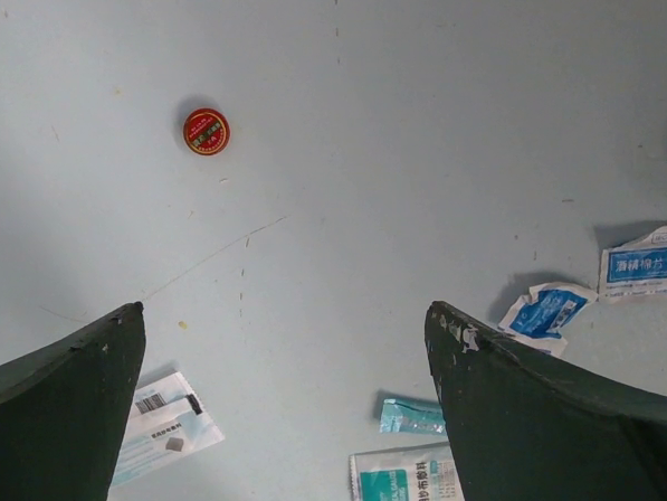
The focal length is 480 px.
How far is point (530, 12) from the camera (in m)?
0.259
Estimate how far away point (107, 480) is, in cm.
12.0
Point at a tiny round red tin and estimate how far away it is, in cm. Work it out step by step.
Position in the image: (207, 124)
Endpoints: (183, 131), (229, 131)
Apparent size = 229 − 183 = 46 px
True size ≈ 2.6 cm
Distance = focal length × true size ÷ apparent size = 480 × 2.6 ÷ 46 = 27.1 cm
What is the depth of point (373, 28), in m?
0.262
